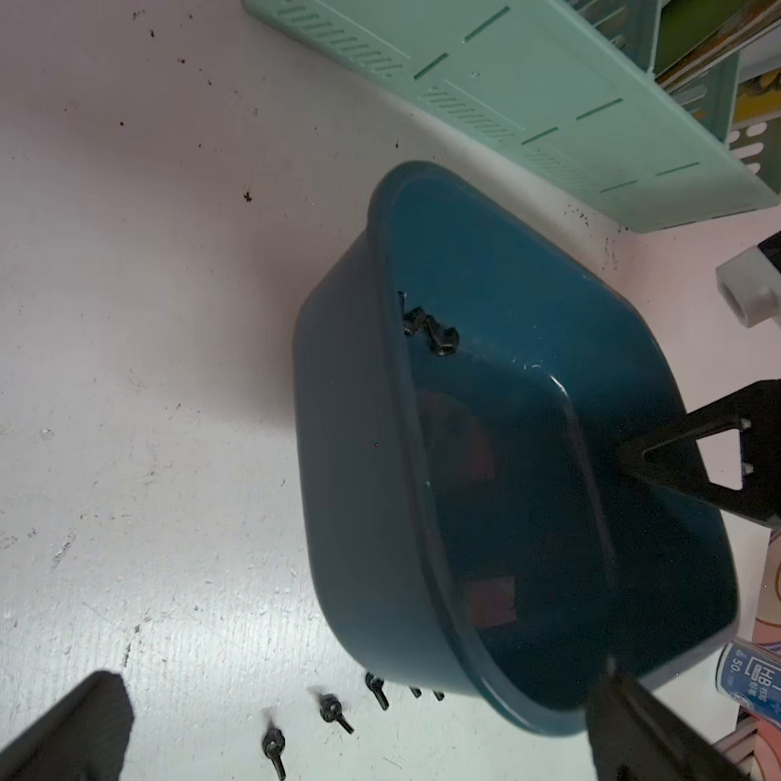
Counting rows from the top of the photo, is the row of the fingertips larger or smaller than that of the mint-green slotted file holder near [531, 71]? Larger
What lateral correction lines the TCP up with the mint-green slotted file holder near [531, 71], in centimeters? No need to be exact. Right: 8 centimeters
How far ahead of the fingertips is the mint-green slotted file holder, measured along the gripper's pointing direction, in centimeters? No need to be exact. 20 centimeters
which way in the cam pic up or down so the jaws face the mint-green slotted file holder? Up
